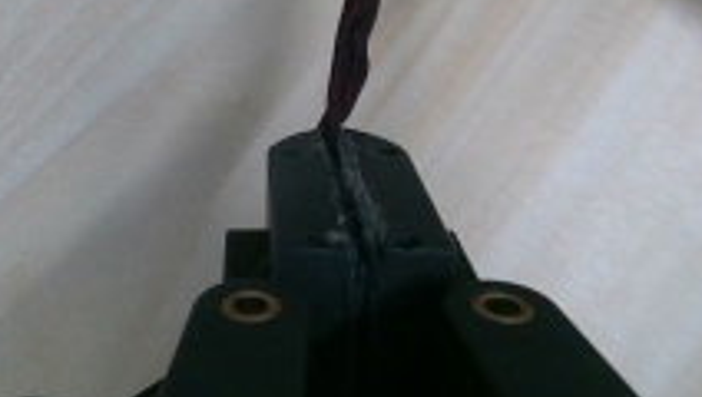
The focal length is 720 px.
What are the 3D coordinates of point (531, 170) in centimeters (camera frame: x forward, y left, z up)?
(14.1, -3.4, 0.6)

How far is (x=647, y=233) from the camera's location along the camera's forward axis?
144 mm

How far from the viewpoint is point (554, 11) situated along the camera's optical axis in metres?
0.144

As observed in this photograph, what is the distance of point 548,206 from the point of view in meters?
0.141

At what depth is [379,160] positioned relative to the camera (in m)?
0.103

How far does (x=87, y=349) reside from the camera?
12.6 centimetres

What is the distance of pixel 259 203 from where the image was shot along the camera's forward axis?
132 millimetres

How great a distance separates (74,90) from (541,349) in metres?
0.096

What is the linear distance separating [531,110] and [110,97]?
0.263 ft

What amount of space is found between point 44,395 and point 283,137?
0.063 meters

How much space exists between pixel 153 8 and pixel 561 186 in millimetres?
85

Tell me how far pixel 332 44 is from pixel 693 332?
8.6cm

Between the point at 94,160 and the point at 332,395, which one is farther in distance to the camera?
the point at 94,160

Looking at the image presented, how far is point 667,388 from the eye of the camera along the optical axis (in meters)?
0.142

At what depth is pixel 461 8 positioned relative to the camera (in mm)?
141

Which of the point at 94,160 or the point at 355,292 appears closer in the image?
the point at 355,292

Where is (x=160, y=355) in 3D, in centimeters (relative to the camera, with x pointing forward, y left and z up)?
(12.8, 3.4, -2.8)

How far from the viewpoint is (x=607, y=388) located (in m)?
0.066

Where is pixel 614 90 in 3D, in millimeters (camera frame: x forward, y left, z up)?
(145, -50, 21)

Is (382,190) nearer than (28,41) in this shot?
Yes
